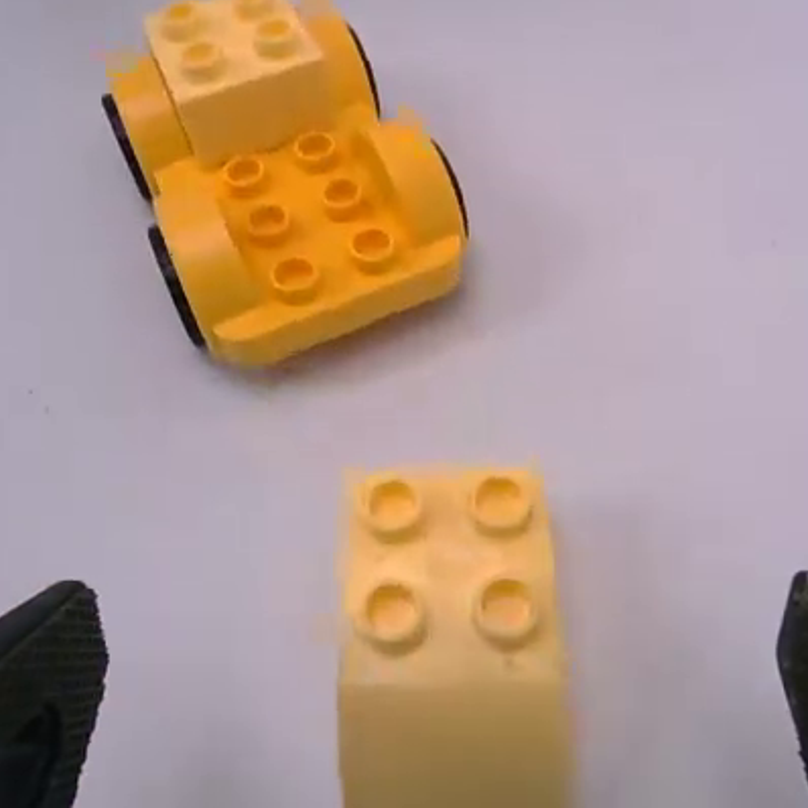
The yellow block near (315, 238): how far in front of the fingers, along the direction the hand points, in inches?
3.2
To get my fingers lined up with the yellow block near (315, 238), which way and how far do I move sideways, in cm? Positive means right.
-2.5
